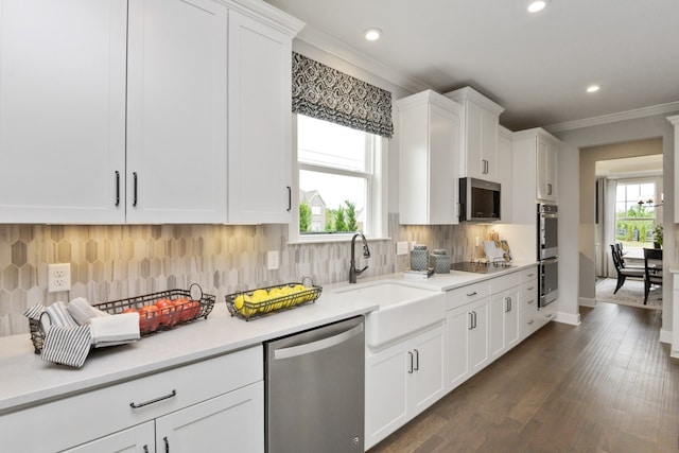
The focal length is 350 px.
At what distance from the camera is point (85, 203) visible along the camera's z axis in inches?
51.1

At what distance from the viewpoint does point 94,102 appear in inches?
51.6

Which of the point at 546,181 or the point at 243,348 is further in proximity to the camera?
the point at 546,181

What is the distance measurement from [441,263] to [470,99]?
1577 millimetres

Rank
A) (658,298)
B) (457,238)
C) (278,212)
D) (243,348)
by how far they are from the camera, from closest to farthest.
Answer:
(243,348) < (278,212) < (457,238) < (658,298)

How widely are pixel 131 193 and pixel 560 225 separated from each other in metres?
5.13

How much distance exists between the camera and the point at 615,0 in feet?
6.82

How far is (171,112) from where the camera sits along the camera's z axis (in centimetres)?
150

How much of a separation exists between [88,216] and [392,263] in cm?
230

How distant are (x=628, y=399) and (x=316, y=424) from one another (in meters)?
2.53

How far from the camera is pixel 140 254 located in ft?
5.65

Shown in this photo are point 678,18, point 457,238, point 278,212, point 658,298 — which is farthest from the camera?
point 658,298

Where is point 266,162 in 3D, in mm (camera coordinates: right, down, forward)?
(-381, -334, 1843)

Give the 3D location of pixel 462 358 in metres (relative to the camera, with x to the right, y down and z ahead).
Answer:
(0.95, 1.02, 2.72)

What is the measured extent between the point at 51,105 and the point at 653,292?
8.79 meters

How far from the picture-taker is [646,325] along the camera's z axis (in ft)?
14.8

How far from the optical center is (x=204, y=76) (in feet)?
5.25

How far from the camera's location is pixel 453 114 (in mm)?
3225

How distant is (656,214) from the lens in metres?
7.91

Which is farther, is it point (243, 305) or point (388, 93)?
point (388, 93)

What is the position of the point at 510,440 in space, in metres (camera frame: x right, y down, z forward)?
(1.05, 1.32, 2.16)

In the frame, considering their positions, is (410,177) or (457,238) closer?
(410,177)

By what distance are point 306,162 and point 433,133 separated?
47.1 inches
